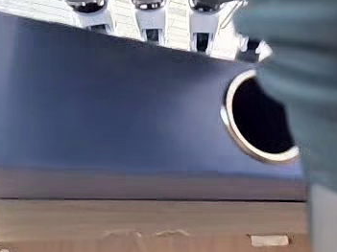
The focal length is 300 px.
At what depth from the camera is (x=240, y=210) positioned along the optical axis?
0.452ft

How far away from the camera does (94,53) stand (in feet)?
0.327

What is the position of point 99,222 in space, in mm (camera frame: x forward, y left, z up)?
(118, 28, -39)

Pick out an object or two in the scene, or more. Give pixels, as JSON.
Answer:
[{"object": "folder", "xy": [80, 114]}]

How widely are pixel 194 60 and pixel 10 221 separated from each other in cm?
9.1

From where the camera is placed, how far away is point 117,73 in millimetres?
100

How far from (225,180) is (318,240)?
3.5 cm

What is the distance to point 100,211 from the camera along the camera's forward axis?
0.394 ft

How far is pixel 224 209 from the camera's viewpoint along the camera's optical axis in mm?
136

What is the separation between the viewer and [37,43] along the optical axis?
9.5 centimetres

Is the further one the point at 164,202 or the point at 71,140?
the point at 164,202

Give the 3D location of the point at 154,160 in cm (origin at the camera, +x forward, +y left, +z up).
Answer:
(9.3, 0.5, -1.1)

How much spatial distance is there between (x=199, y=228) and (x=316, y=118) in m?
0.084

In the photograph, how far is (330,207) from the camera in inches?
2.79

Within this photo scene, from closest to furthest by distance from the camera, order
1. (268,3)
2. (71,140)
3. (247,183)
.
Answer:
(268,3) < (71,140) < (247,183)

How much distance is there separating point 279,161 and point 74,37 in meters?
0.084

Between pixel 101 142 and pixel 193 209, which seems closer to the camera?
pixel 101 142

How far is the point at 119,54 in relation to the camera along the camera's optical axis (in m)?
0.103
